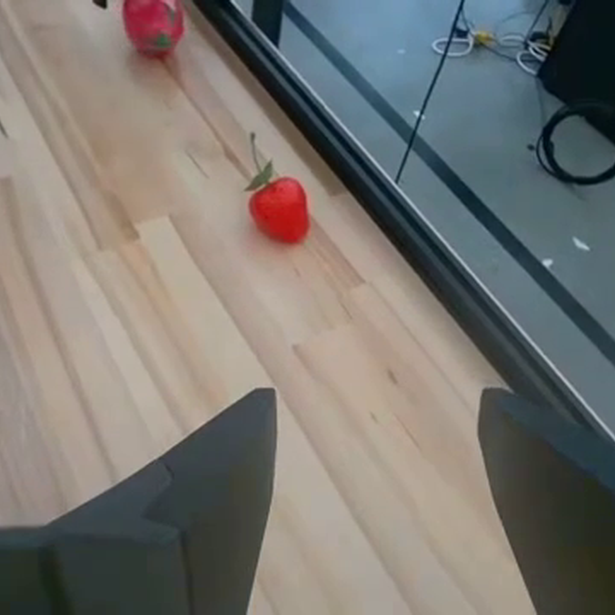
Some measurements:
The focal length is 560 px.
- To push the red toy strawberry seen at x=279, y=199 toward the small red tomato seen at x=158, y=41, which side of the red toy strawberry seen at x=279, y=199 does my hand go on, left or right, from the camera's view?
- right
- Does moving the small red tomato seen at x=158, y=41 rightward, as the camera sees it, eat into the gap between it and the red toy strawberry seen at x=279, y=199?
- yes
